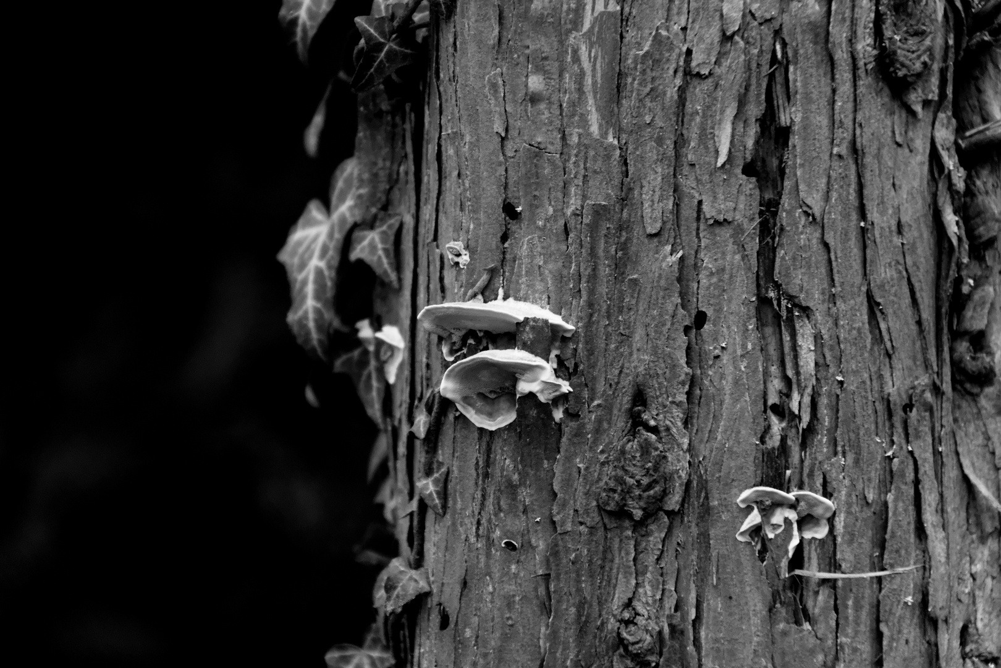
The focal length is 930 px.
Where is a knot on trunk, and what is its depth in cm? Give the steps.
Pixel: (636, 475)
Edge pixels: (626, 511), (647, 431)
Size in the image = √((647 − 626)² + (511 − 431)²) = 83 px
Actual size ≈ 2.7 cm
Distance from the camera = focal length × actual size / size in the image = 930 × 2.7 / 83 = 30.3 cm
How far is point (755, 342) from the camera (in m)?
0.298
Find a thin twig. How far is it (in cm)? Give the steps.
Pixel: (852, 575)
Edge pixels: (789, 574), (920, 567)
Size in the image = √((920 − 789)² + (574 − 567)²) = 131 px
Actual size ≈ 4.2 cm
Distance from the camera = focal length × actual size / size in the image = 930 × 4.2 / 131 = 29.8 cm
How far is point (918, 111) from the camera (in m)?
0.310
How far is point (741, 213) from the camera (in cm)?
29.8
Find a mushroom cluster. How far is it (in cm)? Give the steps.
Pixel: (494, 363)
Edge pixels: (432, 305), (560, 415)
Size in the image = √((560 − 432)² + (415 − 305)²) = 169 px
Actual size ≈ 5.5 cm
Distance from the camera = focal length × actual size / size in the image = 930 × 5.5 / 169 = 30.3 cm
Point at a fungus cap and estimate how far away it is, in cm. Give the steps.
Pixel: (485, 318)
Edge pixels: (418, 315), (574, 328)
Size in the image = √((574 − 418)² + (328 − 315)²) = 157 px
Actual size ≈ 5.0 cm
Distance from the camera = focal length × actual size / size in the image = 930 × 5.0 / 157 = 29.6 cm
